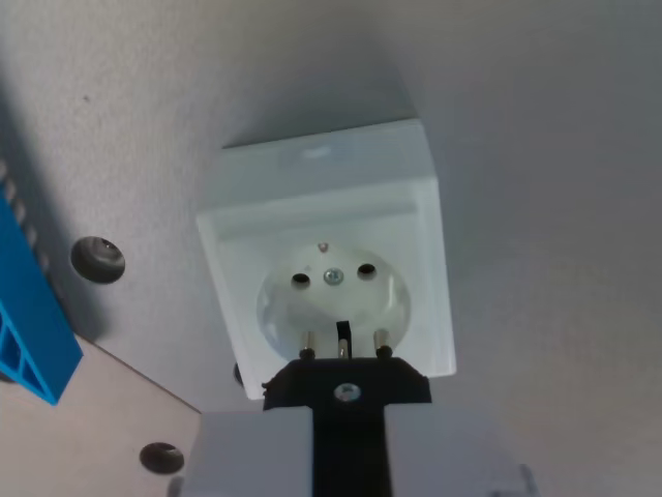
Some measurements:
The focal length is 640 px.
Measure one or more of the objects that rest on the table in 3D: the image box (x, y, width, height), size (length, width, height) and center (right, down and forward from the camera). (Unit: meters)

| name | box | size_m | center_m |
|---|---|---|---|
| white power socket | [198, 120, 257, 279] | [0.058, 0.057, 0.049] | [0.001, 0.001, 0.183] |

